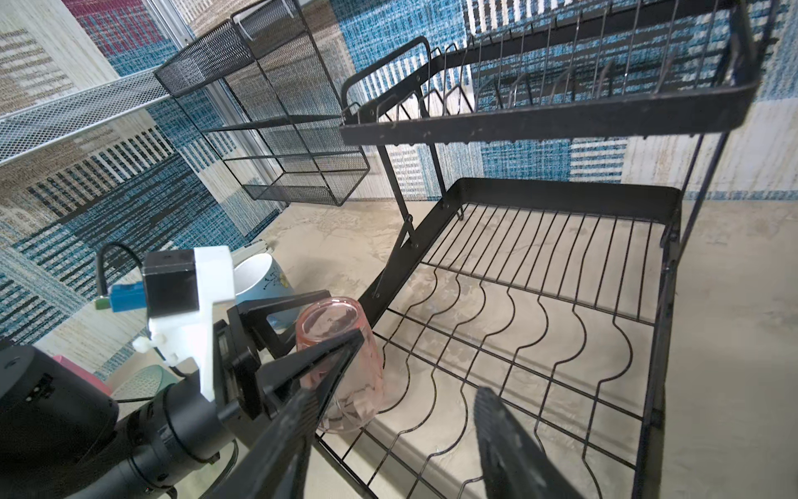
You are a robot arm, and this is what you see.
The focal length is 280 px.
How far is the light-blue mug in front of your fingers, counting only the direction they point? -> 278 millimetres
distance from fingertips to the rack at x=519, y=297? -> 308 millimetres
Quick one: is the light-blue mug leftward of the tool tip? -> yes
